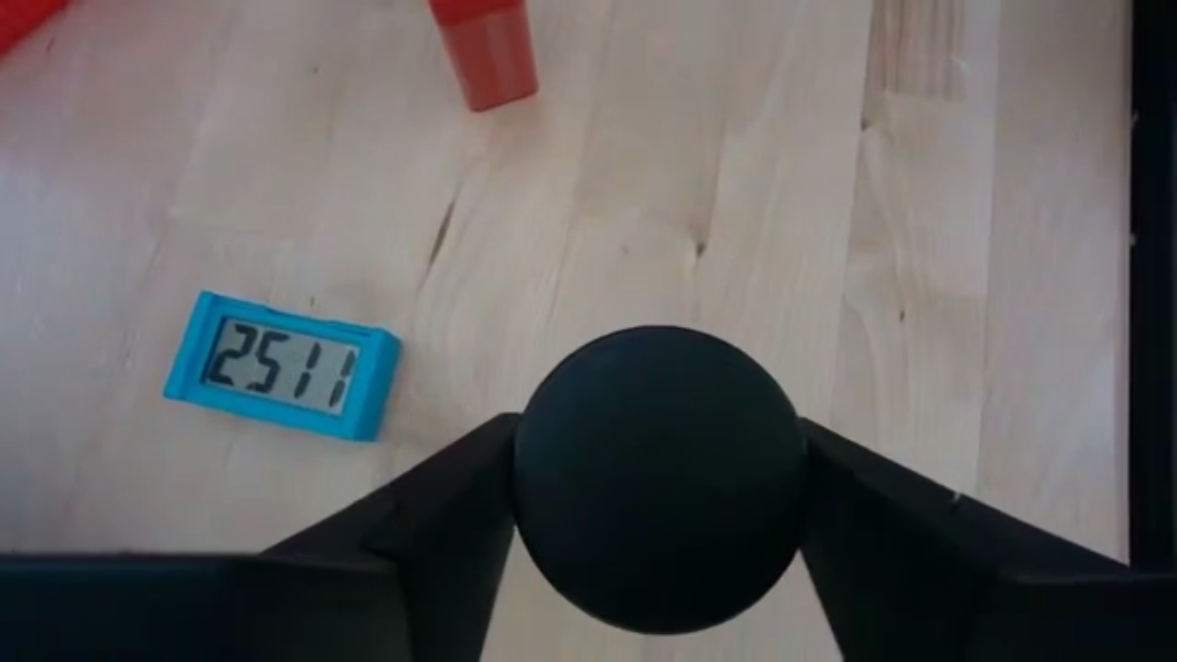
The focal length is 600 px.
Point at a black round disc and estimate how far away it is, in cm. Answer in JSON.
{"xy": [659, 447], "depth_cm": 8.7}
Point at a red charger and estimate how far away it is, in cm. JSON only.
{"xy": [504, 61], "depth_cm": 19.3}
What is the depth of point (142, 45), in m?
0.222
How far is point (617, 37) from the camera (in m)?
0.220
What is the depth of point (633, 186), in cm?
20.8
